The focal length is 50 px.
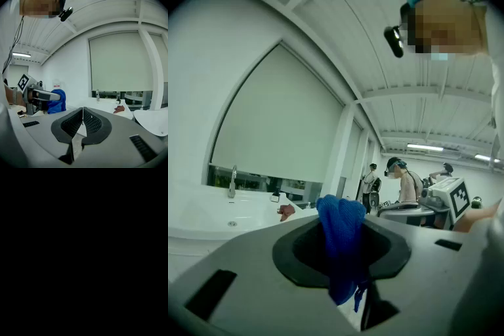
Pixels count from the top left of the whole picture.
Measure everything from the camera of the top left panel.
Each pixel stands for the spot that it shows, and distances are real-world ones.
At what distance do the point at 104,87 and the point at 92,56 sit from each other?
0.897 m

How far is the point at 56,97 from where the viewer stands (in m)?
0.148

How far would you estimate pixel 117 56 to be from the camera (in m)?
0.938

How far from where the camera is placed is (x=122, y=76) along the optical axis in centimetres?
91.1

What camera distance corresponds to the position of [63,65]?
1639mm

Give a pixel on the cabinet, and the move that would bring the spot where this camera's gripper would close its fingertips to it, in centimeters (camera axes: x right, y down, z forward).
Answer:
(107, 106), offset (39.5, 31.6, 62.7)

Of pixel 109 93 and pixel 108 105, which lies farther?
pixel 109 93

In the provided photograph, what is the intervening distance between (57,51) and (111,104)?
2.813 metres

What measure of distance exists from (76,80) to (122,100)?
1.169m

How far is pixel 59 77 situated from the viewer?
1.754 meters

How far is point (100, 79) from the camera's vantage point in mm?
1175

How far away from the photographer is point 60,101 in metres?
0.155

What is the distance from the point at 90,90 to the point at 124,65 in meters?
0.996

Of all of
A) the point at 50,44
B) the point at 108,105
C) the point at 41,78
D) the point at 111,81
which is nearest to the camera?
the point at 108,105

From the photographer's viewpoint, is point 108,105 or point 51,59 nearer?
point 108,105

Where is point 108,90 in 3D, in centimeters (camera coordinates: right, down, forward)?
(55.5, 14.8, 108.2)

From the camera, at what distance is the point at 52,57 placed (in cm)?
222.5

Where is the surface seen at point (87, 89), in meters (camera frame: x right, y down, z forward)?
(0.090, 0.121, 1.171)
